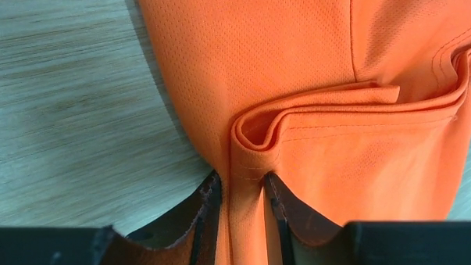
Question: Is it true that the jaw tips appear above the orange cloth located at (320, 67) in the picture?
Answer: no

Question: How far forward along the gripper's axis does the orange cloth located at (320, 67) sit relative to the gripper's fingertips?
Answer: about 4.6 centimetres

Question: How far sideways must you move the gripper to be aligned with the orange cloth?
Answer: 3.9 centimetres to the right

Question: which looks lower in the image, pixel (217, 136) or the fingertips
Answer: the fingertips

